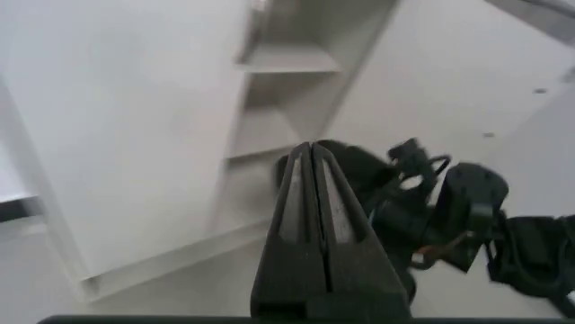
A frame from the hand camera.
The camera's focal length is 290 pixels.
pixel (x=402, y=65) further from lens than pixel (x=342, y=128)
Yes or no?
No.
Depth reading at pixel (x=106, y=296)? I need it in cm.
54.1 cm.
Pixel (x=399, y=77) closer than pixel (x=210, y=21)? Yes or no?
No.
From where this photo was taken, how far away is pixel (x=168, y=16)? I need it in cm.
30.0 cm.
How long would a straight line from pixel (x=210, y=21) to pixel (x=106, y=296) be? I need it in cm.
52.3 cm.
